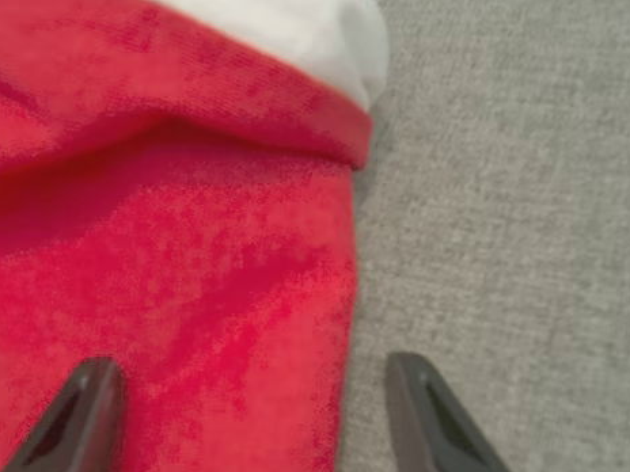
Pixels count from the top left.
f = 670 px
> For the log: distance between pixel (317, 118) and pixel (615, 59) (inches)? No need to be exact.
3 in
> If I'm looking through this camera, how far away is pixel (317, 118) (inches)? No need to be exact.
4 in
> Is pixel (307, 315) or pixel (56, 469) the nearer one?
pixel (56, 469)
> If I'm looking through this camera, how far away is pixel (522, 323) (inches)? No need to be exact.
4 in
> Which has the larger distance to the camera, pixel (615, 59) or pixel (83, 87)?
pixel (615, 59)
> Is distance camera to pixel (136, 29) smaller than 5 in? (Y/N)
Y
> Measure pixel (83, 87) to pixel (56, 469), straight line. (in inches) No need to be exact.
2 in
